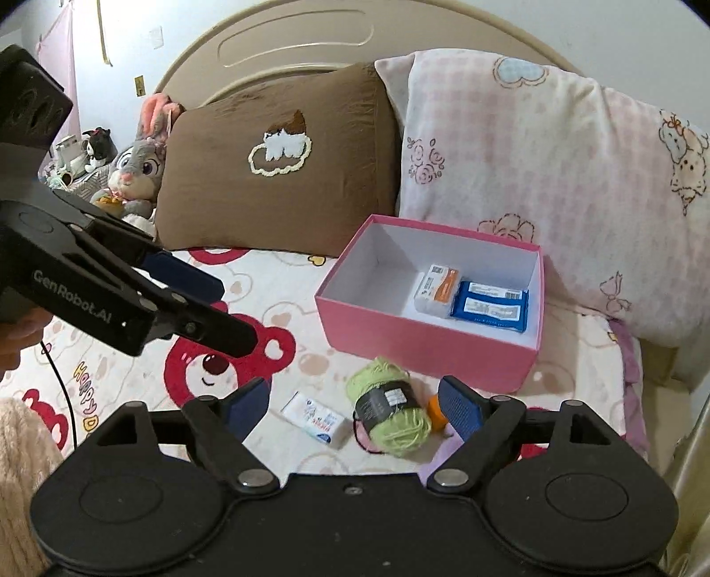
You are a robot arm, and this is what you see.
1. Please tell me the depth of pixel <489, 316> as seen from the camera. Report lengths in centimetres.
47.5 centimetres
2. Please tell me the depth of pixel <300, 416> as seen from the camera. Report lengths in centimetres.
41.1 centimetres
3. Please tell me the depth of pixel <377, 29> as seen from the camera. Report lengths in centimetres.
42.7 centimetres
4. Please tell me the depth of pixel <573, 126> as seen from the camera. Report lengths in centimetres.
32.5 centimetres
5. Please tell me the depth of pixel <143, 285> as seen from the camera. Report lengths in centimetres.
10.8 centimetres
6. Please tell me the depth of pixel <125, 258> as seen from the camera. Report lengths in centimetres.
16.7 centimetres
